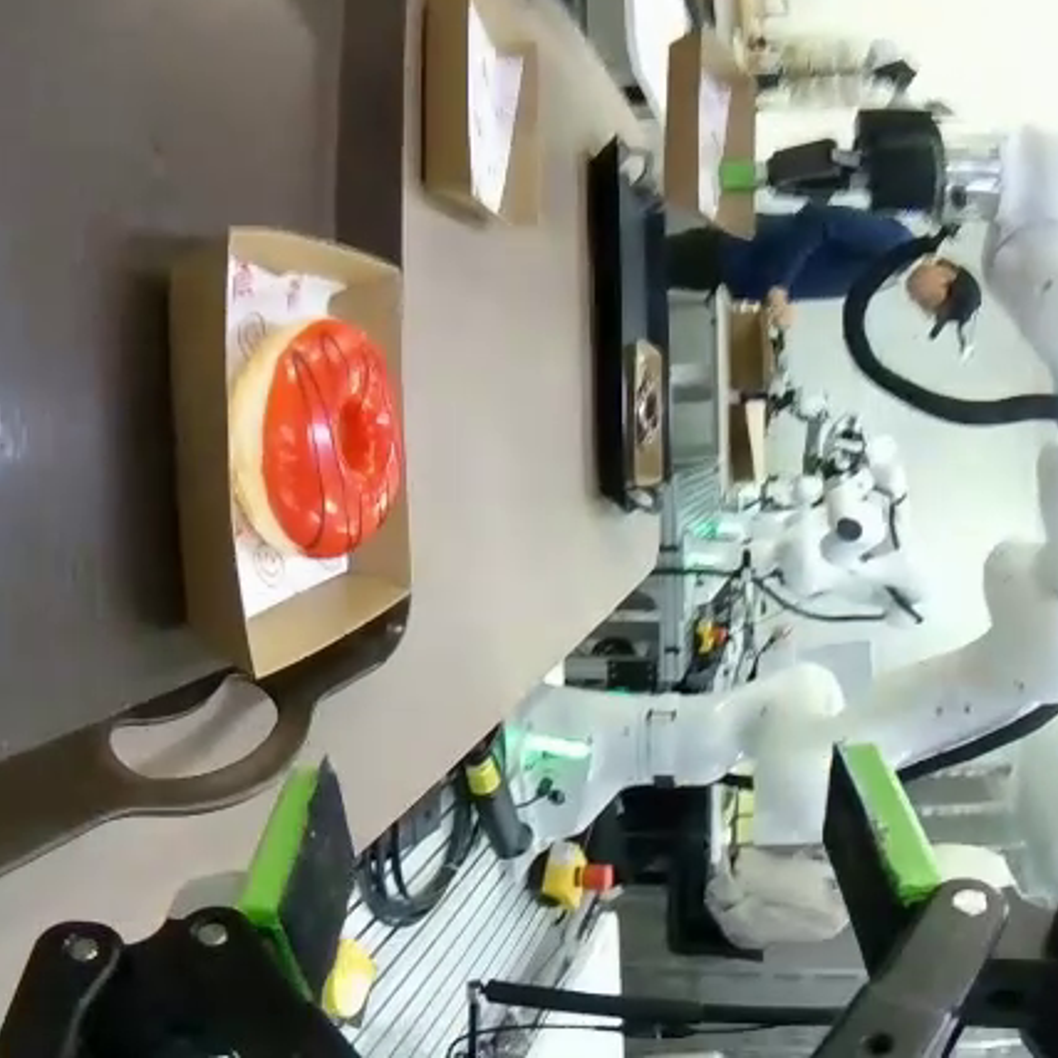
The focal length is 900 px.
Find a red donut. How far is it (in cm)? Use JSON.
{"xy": [313, 412], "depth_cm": 30.7}
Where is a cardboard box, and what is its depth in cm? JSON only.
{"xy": [273, 638], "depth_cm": 29.6}
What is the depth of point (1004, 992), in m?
0.087
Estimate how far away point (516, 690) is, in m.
0.637
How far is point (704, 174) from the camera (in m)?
0.638
